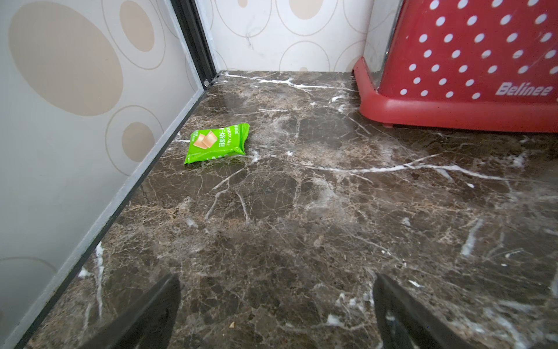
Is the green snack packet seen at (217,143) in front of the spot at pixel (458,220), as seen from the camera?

no

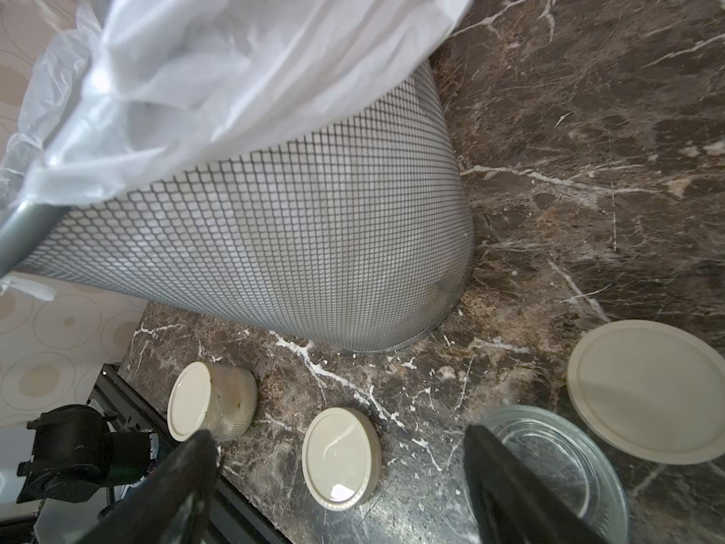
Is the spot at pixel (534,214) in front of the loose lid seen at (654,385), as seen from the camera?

no

